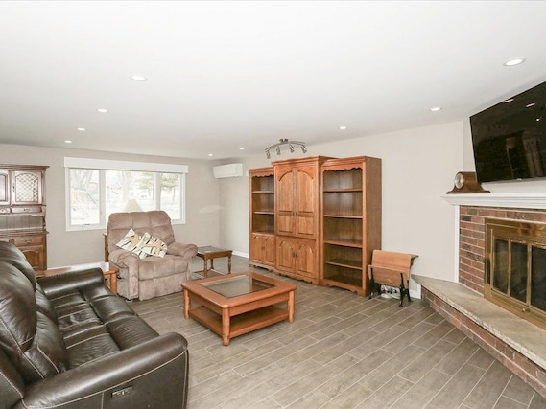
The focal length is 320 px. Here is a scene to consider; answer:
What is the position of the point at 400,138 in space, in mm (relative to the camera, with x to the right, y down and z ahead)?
(1814, -945, 4591)

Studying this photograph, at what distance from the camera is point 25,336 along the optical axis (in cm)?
142

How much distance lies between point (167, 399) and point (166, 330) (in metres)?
1.78

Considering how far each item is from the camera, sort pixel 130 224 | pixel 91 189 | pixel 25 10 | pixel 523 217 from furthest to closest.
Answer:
1. pixel 91 189
2. pixel 130 224
3. pixel 523 217
4. pixel 25 10

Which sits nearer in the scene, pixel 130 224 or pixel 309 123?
pixel 309 123

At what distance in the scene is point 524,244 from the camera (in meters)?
2.91

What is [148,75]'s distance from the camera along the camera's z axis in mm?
2403

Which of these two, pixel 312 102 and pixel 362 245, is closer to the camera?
pixel 312 102

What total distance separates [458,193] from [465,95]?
1149 millimetres

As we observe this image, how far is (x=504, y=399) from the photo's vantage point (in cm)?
230

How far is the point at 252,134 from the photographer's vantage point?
15.3 feet

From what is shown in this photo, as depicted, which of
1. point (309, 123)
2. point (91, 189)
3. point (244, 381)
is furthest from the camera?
point (91, 189)

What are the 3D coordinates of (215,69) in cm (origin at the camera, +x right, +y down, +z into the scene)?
(-42, -99, 231)

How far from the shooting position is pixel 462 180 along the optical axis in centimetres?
363

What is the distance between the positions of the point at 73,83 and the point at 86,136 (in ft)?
8.03

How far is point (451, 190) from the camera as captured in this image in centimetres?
409

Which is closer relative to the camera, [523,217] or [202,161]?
[523,217]

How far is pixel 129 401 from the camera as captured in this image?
5.01 feet

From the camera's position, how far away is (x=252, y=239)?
6240 mm

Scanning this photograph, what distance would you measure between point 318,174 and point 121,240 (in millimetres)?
3180

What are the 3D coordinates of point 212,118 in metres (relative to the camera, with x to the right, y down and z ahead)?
(-0.72, -1.02, 3.71)

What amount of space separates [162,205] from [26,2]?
597 cm

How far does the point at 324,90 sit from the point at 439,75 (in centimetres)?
89
